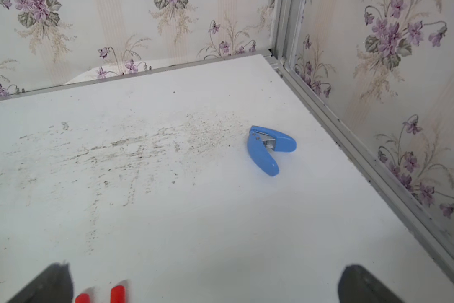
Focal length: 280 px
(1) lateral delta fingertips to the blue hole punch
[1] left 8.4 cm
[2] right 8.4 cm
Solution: [2]
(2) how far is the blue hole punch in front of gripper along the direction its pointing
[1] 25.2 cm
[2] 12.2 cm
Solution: [1]
